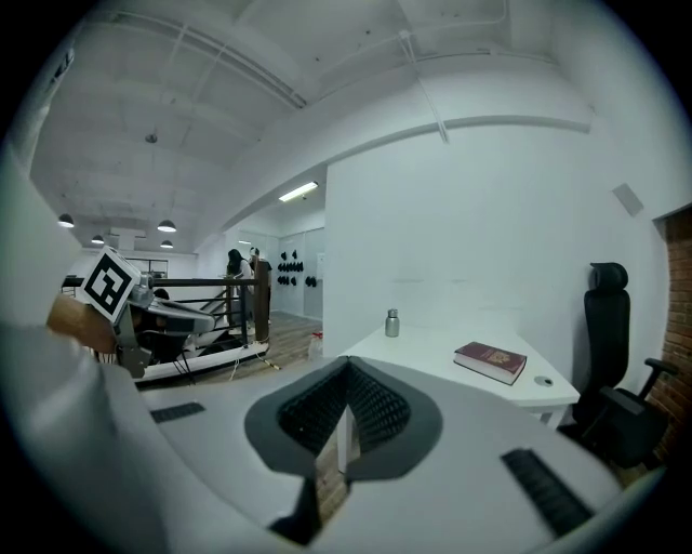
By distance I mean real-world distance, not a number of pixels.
direct distance the spot at pixel column 234, row 358–the spot at pixel column 462, row 234 ... 2.65 m
direct distance the spot at pixel column 418, row 318–the spot at pixel column 302, row 238 ... 4.30 m
direct distance the spot at pixel column 380, row 251–the spot at pixel column 233, row 171 ... 4.23 m
closest to lens, the spot at pixel column 234, row 358 or the spot at pixel column 462, row 234 ... the spot at pixel column 462, row 234
the spot at pixel column 302, row 238 z-depth ... 4.61 m
relative depth the spot at pixel column 380, row 251 wrt the spot at pixel column 418, row 318 ... 0.16 m
the spot at pixel column 233, row 171/the spot at pixel column 226, row 351 closer to camera ... the spot at pixel column 226, row 351
